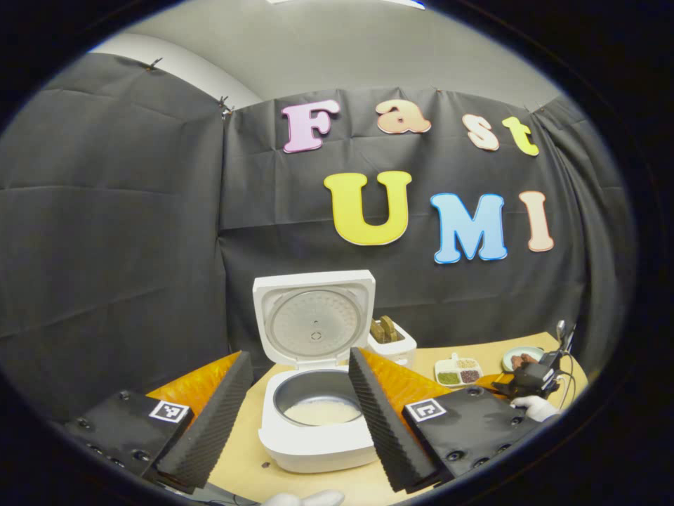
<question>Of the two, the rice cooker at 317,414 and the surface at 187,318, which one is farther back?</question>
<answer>the surface at 187,318</answer>
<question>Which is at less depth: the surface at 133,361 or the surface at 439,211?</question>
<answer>the surface at 133,361</answer>
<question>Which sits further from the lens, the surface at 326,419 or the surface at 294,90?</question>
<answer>the surface at 294,90</answer>
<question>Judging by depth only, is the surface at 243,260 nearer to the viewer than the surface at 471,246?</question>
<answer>no</answer>
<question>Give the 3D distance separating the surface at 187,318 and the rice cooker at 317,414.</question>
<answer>about 67.0 cm</answer>
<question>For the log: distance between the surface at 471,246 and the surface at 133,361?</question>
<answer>about 138.8 cm</answer>
